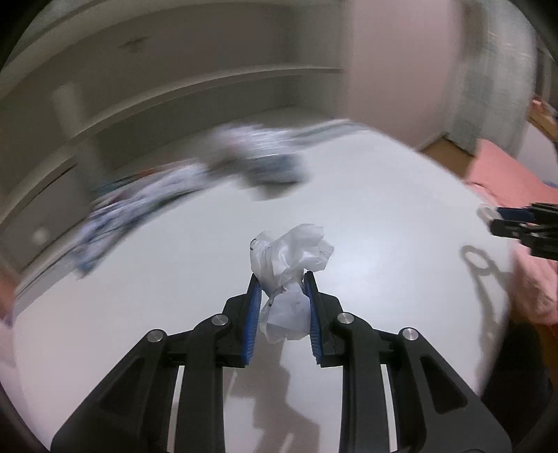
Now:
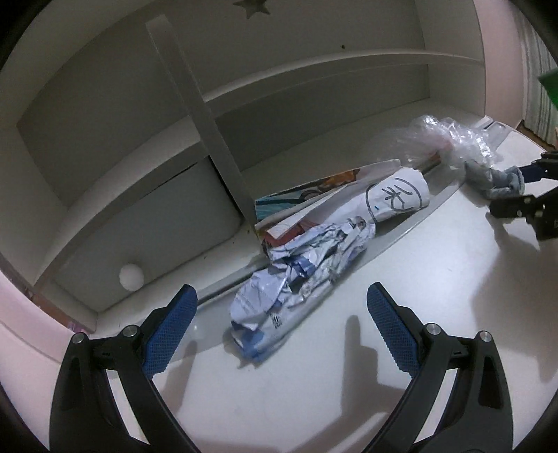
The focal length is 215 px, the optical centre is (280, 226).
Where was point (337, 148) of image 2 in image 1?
[174, 153]
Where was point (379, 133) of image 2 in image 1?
[212, 140]
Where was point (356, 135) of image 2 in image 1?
[195, 142]
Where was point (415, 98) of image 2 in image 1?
[273, 107]
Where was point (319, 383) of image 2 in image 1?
[108, 285]
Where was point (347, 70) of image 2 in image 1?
[150, 106]
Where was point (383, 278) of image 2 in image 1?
[151, 231]
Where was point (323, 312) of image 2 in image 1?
[119, 248]
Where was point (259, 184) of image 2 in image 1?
[120, 180]
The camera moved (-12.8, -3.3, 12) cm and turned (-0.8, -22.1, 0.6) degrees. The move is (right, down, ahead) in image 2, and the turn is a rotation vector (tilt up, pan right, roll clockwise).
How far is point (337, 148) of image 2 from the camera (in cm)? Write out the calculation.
In image 1: (174, 153)
Lens distortion: too large to triangulate
Depth ≈ 26.8 cm
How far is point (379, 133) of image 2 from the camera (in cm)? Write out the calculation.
In image 1: (212, 140)
Lens distortion: too large to triangulate
Depth ≈ 26.9 cm
